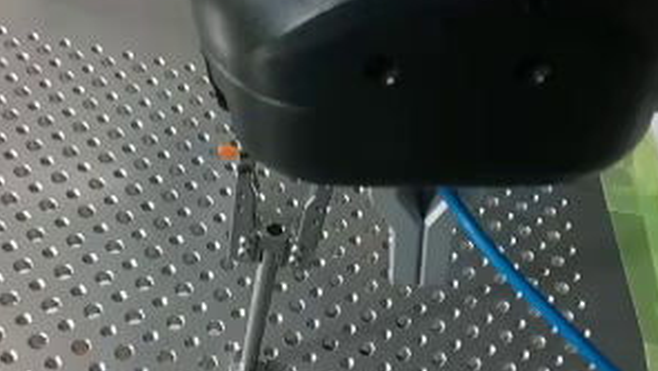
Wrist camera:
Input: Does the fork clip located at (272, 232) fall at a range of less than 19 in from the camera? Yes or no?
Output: yes
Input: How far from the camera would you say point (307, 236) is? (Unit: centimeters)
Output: I'd estimate 24 cm.
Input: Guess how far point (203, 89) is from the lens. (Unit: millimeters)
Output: 455 mm from the camera.
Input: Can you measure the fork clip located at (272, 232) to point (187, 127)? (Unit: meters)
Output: About 0.20 m apart.
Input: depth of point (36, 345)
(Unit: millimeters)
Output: Maybe 330 mm.
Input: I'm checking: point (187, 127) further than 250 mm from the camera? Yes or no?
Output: yes
